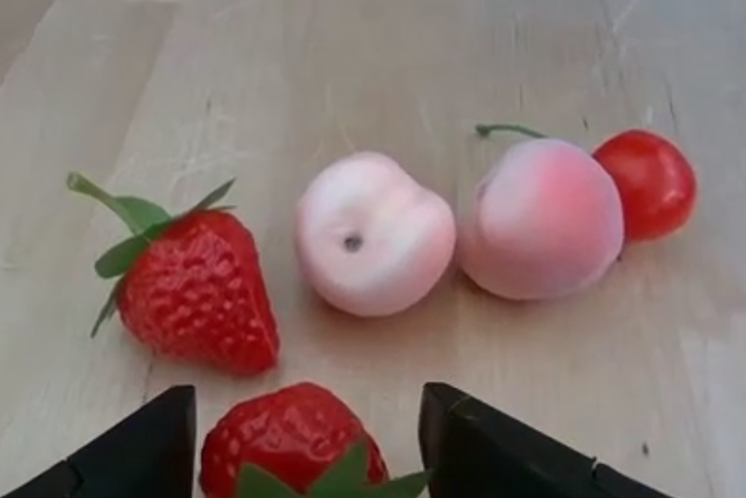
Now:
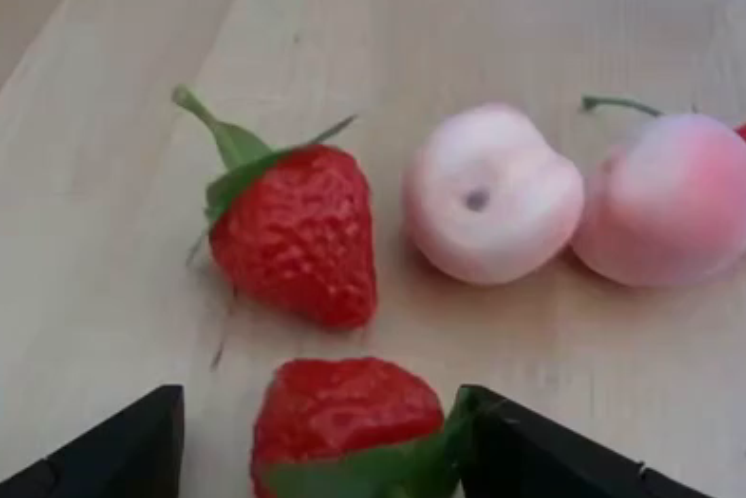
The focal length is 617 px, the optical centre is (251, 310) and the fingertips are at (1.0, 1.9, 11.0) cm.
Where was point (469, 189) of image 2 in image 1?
[345, 233]
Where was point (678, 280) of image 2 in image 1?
[552, 292]
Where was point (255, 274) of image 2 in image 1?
[155, 335]
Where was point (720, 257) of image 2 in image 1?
[592, 266]
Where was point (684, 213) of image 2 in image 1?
[542, 231]
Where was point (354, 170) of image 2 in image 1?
[236, 229]
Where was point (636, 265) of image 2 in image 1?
[514, 282]
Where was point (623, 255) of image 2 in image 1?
[503, 274]
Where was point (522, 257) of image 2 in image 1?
[405, 288]
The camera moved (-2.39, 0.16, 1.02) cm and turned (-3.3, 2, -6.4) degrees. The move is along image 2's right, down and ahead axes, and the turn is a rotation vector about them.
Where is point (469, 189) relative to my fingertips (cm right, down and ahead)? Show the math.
Match in image 1: (345, 233)
Lens distortion: small
With the camera's turn undone = (345, 233) rotated by (3.3, -2, 6.4) degrees = (334, 207)
Parallax in x = 334 − 469 = -135 px
Pixels from centre = 334 − 251 = 83 px
Depth = (focal length × move right − pixels from centre × move ahead) / parallax = (617 × (-2.39) − 83 × 1.02) / (-135) = (-1474.63 − 84.66) / (-135) = -1559.29 / (-135) = 11.6 cm
Right of the camera = (x − centre x) × depth / focal length = (469 − 251) × 11.6 / 617 = 4.1 cm
Down from the camera = (y − centre y) × depth / focal length = (189 − 310) × 11.6 / 617 = -2.3 cm
From the fingertips = (right, down, depth) − fingertips = (4.1, -2.3, 11.6) − (1.0, 1.9, 11.0) = (3.1, -4.2, 0.6) cm
Between the fingers? no
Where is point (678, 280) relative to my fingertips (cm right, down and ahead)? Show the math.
Match in image 1: (552, 292)
Lens distortion: small
With the camera's turn undone = (552, 292) rotated by (3.3, -2, 6.4) degrees = (528, 289)
Parallax in x = 528 − 678 = -150 px
Pixels from centre = 528 − 251 = 277 px
Depth = (focal length × move right − pixels from centre × move ahead) / parallax = (617 × (-2.39) − 277 × 1.02) / (-150) = (-1474.63 − 282.54) / (-150) = -1757.17 / (-150) = 11.7 cm
Right of the camera = (x − centre x) × depth / focal length = (678 − 251) × 11.7 / 617 = 8.1 cm
Down from the camera = (y − centre y) × depth / focal length = (280 − 310) × 11.7 / 617 = -0.6 cm
From the fingertips = (right, down, depth) − fingertips = (8.1, -0.6, 11.7) − (1.0, 1.9, 11.0) = (7.1, -2.5, 0.7) cm
Between the fingers? no
